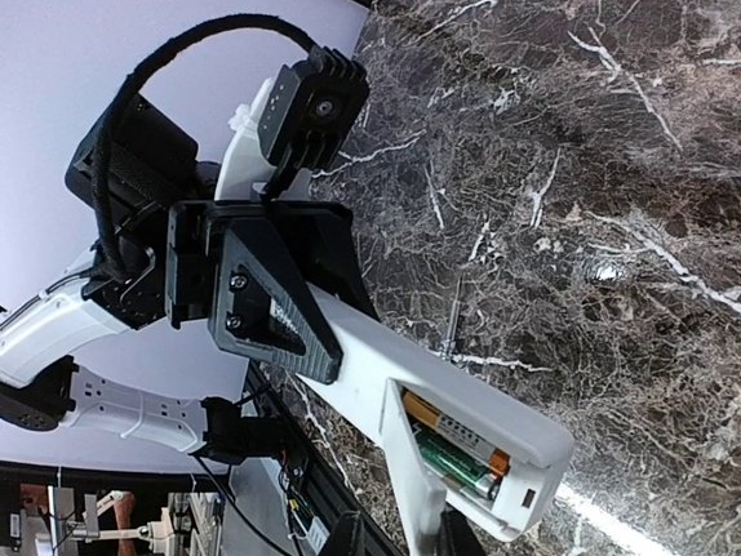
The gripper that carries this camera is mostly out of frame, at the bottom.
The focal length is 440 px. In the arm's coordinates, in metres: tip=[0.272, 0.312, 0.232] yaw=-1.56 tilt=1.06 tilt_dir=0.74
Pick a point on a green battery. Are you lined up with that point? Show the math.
Green battery: pixel (443, 456)
Where the gripper would land if lowered straight down: (502, 506)
Error right in the image ≈ -0.021 m
Error up in the image ≈ 0.015 m
Image right, in the arm's axes = (cos(yaw), sin(yaw)) = (cos(-1.56), sin(-1.56)) = (0.011, -1.000)
Image up, in the arm's axes = (-sin(yaw), cos(yaw)) = (1.000, 0.011)
Move = error right · image right + error up · image up = -0.021 · (0.011, -1.000) + 0.015 · (1.000, 0.011) = (0.015, 0.021) m
New position = tip + move = (0.272, 0.312) + (0.015, 0.021) = (0.287, 0.333) m
Length of the move = √(0.015² + 0.021²) = 0.026 m
Lined up (within 0.02 m)? 0.026 ≥ 0.02, so no
